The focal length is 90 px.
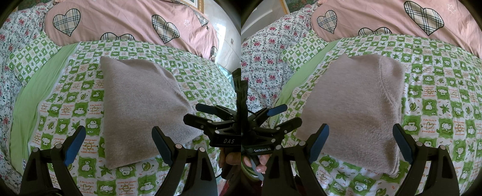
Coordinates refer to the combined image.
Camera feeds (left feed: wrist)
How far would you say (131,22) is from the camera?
371 millimetres

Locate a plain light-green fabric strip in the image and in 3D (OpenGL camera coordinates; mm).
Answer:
(40, 90), at (-305, 43, -270)

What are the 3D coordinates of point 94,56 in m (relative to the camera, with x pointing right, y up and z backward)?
(-0.109, 0.204, -0.378)

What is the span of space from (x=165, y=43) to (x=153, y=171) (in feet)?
2.121

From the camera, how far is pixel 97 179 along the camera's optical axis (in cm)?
12.9

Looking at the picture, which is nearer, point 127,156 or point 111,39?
point 127,156

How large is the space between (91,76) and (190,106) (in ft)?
1.057

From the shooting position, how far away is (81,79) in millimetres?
304

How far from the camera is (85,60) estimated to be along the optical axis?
1.204ft

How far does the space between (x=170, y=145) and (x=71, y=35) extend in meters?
0.669

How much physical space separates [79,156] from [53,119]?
0.124 metres

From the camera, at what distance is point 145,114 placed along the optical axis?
16.3 centimetres

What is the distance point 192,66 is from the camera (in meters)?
0.358

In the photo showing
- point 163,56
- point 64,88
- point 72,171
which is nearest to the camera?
point 72,171

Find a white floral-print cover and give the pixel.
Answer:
[15,37]

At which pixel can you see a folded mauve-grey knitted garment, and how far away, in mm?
(144, 108), 169 mm

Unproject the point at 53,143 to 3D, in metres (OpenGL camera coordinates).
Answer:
(-0.156, -0.100, -0.166)

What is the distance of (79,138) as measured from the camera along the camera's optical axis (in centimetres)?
9.3

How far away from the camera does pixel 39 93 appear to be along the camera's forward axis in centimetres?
25.8

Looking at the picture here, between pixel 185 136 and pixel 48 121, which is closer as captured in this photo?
pixel 185 136
